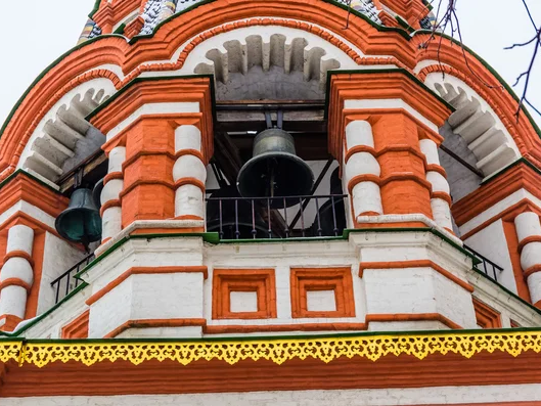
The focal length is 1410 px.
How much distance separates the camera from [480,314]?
9.82 m

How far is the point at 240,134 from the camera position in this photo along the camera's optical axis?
11.4 metres

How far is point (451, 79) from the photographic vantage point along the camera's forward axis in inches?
461

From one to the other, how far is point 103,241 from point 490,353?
2970mm

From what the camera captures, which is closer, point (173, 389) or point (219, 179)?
point (173, 389)

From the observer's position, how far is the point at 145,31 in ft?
39.0

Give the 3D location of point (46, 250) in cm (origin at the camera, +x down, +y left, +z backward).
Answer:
(38, 182, -1147)

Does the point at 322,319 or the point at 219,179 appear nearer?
the point at 322,319

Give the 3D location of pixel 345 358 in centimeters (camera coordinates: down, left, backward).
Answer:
(90, -43, -819)

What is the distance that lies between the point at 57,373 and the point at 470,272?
3.05 m

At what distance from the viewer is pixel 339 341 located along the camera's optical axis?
26.8ft

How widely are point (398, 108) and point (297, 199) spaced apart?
102 centimetres

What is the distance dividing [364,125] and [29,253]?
117 inches

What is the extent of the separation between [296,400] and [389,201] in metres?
2.16

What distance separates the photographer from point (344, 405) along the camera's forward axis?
8084mm

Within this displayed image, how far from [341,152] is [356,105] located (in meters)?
0.38

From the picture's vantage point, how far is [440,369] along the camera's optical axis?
8.22m

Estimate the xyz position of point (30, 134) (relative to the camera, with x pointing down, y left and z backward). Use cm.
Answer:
(-58, 203, -1192)

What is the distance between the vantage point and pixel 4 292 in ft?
36.3

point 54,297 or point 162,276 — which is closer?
point 162,276

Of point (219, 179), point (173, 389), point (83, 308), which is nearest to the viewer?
point (173, 389)

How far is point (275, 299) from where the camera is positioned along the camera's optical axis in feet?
30.2

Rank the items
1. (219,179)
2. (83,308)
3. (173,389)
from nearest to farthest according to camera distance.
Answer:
(173,389) → (83,308) → (219,179)
